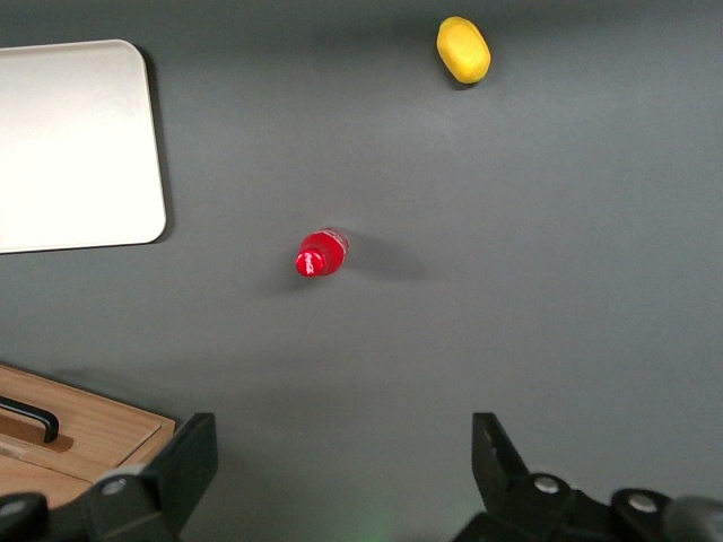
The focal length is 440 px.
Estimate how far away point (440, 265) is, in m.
0.613
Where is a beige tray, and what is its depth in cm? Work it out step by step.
Pixel: (68, 147)
Edges: (69, 44), (84, 246)
Span in pixels = sqrt((84 - 69)^2 + (246 - 44)^2) = 203 px
Real span ≈ 27.4 cm
Distance = focal length * real span / span in pixels = 440 * 27.4 / 203 = 59.4 cm
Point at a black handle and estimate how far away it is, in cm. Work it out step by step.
Pixel: (50, 422)
Edges: (10, 398), (57, 434)
Span in pixels = sqrt((57 - 10)^2 + (434 - 398)^2) = 59 px
Real span ≈ 7.4 cm
Distance = focal length * real span / span in pixels = 440 * 7.4 / 59 = 55.2 cm
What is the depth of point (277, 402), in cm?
65.1
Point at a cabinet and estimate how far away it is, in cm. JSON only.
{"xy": [90, 435], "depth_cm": 56.0}
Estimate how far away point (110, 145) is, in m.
0.599
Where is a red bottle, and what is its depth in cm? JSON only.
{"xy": [320, 253], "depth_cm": 43.3}
